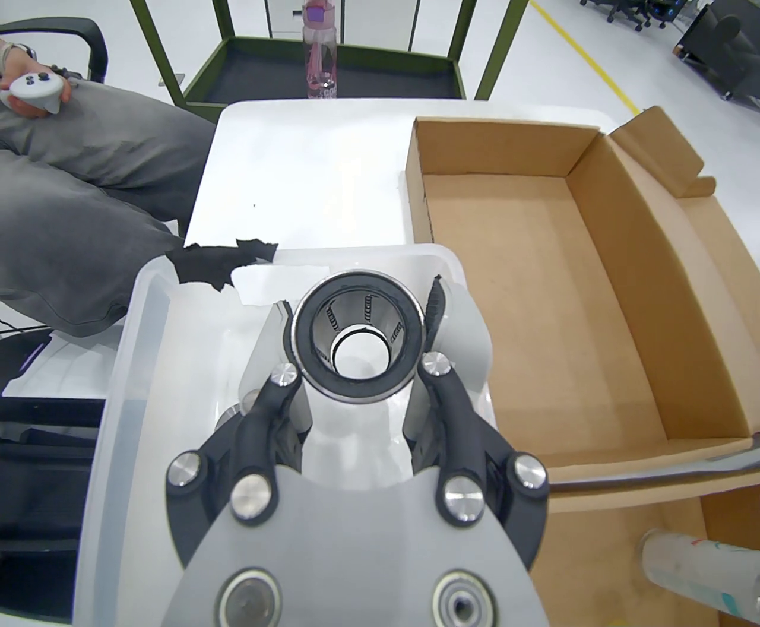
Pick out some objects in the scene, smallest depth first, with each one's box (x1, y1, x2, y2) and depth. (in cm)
1. black tape: [166, 239, 278, 292]; 17.8 cm
2. translucent plastic bin: [74, 245, 466, 627]; 24.2 cm
3. cardboard box: [406, 107, 760, 627]; 27.3 cm
4. pink water bottle: [303, 0, 337, 99]; 56.2 cm
5. green metal cart: [131, 0, 528, 122]; 75.3 cm

